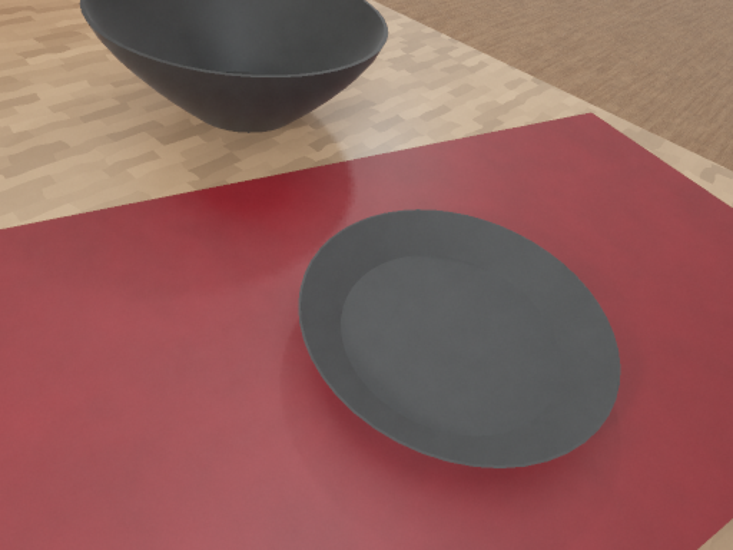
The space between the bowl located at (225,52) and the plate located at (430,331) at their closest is 10.0 cm.
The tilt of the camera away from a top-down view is 45°.
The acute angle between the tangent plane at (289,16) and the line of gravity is 39°.
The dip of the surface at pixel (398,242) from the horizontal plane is 38°.
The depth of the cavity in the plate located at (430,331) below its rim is 1.9 cm.
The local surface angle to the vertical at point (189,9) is 40°.
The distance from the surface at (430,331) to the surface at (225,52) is 34.9 cm.
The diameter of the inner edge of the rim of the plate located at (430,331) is 18.3 cm.
